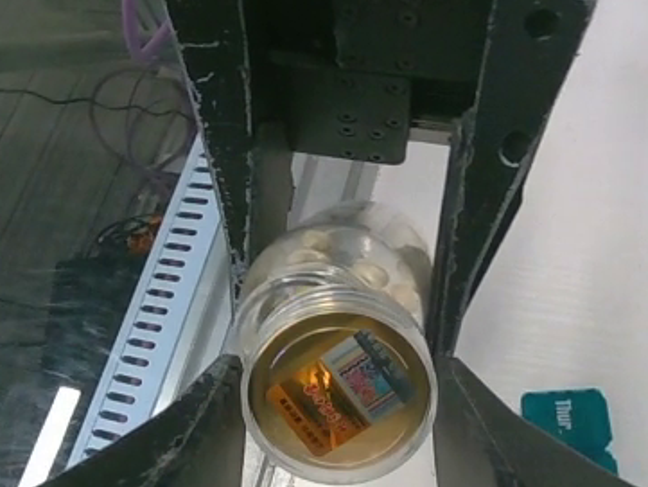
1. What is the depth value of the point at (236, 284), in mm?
Roughly 205 millimetres.
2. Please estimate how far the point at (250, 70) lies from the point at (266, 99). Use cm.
Just about 1.8 centimetres.
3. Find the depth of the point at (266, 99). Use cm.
It's roughly 19.7 centimetres from the lens.
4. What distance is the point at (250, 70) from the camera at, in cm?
I'd estimate 18.0 centimetres.
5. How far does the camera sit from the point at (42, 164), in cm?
I'd say 48.7 centimetres.
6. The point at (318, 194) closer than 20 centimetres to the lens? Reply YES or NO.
NO
